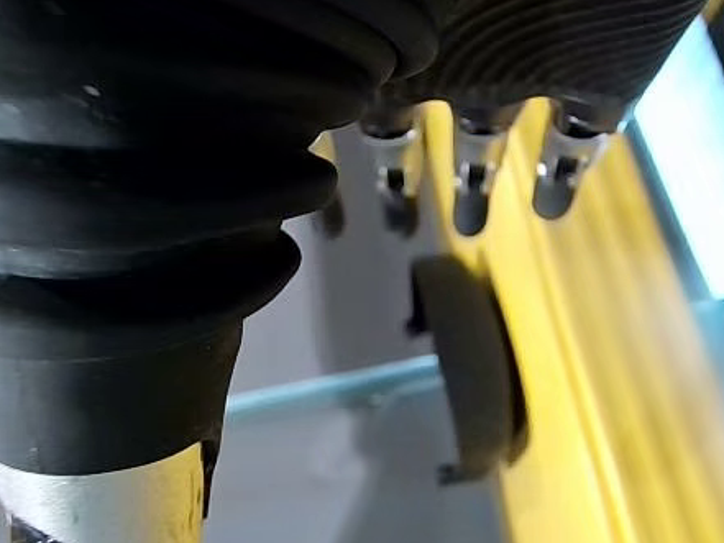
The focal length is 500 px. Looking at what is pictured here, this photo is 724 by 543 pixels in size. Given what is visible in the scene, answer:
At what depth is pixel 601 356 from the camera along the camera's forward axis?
0.203m

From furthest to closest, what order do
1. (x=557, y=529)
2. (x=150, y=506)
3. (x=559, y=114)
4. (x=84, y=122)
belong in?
(x=557, y=529)
(x=559, y=114)
(x=150, y=506)
(x=84, y=122)

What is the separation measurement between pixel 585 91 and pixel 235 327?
8.1 centimetres

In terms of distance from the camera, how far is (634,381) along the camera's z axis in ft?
0.665

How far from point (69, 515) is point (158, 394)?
0.071ft

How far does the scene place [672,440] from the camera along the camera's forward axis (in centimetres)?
19.7

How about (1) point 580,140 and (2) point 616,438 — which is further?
(2) point 616,438

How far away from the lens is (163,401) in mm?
68

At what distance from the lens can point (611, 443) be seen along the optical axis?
0.191m

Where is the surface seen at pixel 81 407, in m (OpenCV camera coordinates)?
(-0.034, 0.017, 0.063)

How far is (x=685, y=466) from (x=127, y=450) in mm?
216

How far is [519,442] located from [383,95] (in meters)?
0.267

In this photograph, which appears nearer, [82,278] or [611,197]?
[82,278]

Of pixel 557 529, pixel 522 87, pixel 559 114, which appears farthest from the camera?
pixel 557 529

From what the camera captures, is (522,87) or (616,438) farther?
(616,438)

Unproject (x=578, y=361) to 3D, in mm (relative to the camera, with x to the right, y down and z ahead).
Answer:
(91, 38, 201)

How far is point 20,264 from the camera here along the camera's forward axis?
0.056 m

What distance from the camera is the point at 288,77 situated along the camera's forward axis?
5.8 centimetres

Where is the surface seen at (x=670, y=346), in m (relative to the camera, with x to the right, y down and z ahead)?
(0.142, 0.035, 0.216)

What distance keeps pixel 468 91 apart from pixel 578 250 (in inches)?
5.79

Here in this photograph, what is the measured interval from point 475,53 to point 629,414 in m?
0.171

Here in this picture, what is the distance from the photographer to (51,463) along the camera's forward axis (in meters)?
0.066

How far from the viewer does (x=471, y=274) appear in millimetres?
309
